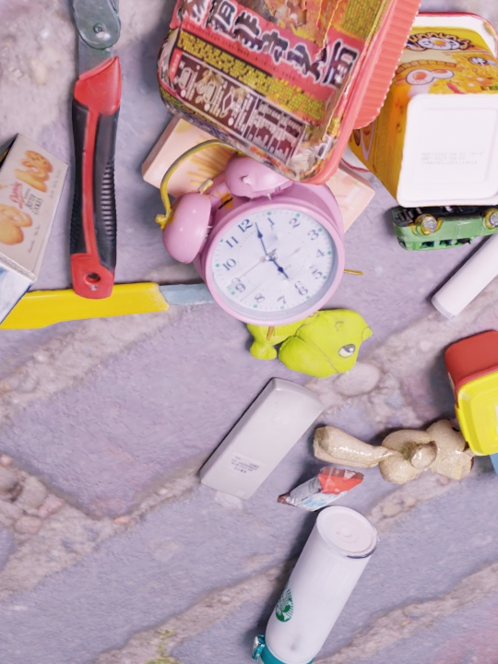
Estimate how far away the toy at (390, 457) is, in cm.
80.4
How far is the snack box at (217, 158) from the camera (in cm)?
63.5
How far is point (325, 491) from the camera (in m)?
0.806
